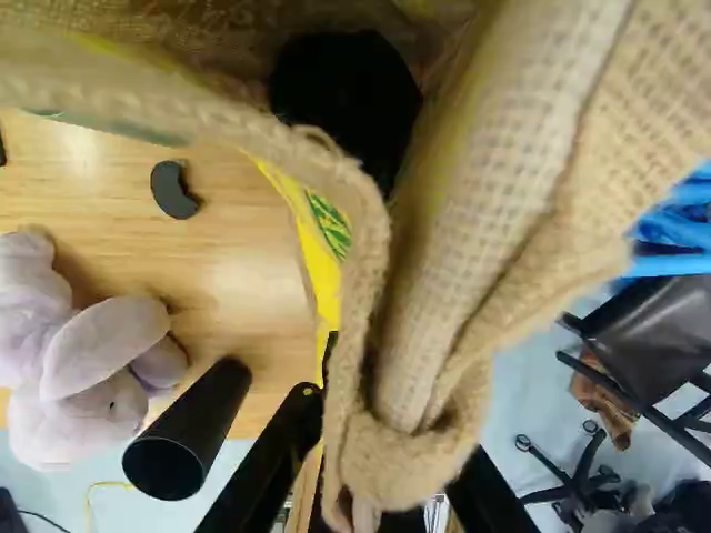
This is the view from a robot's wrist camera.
The segment joining the black cylindrical cup at pixel <167, 462> and the lavender plush toy at pixel <94, 354> has a length of 15.3 cm.
Measured point to point, pixel <231, 243> and pixel <141, 474> are 29.4 cm apart.
The range from the camera to the black cylindrical cup at pixel <167, 462> is 31.6 cm.
A straight line from pixel <211, 399> to pixel <102, 510> would be 191.4 cm long.
Looking through the camera, pixel <211, 399> is about 34.5 cm away.
